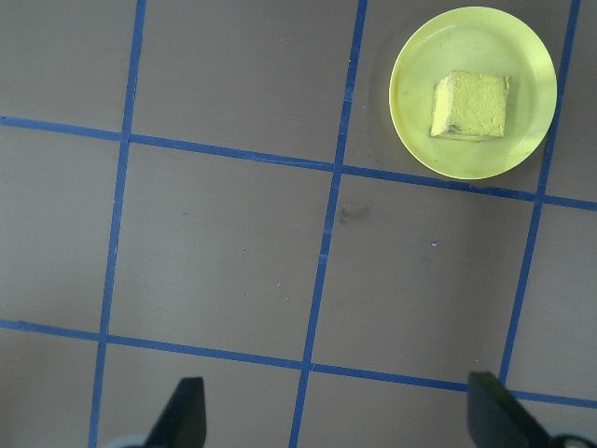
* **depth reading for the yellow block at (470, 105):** 42.4 cm
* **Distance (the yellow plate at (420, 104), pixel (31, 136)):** 43.9 cm
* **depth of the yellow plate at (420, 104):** 48.4 cm
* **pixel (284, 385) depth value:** 51.9 cm
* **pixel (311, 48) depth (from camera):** 47.8 cm
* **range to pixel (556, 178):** 49.6 cm
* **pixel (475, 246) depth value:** 50.3 cm
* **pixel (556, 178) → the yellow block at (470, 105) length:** 16.0 cm
